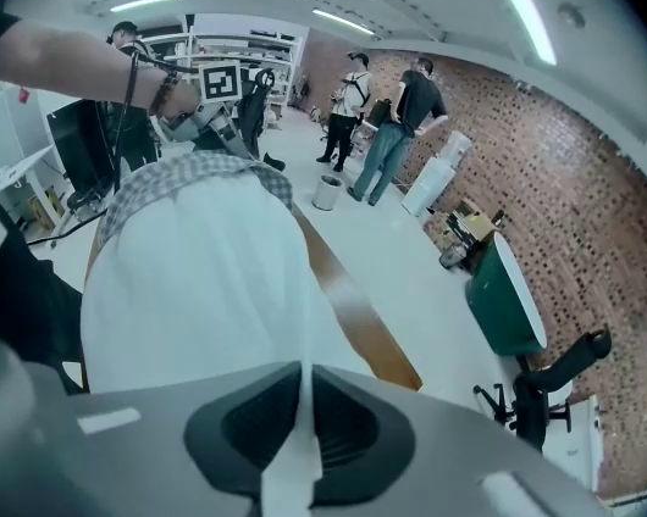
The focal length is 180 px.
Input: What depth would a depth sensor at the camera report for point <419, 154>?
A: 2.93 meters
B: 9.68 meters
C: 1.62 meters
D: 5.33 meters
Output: A
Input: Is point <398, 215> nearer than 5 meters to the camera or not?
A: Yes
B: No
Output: A
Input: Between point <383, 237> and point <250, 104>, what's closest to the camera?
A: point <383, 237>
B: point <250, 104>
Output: B
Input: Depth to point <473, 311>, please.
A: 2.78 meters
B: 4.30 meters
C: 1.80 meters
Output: C
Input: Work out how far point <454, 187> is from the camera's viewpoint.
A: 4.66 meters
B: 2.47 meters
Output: B
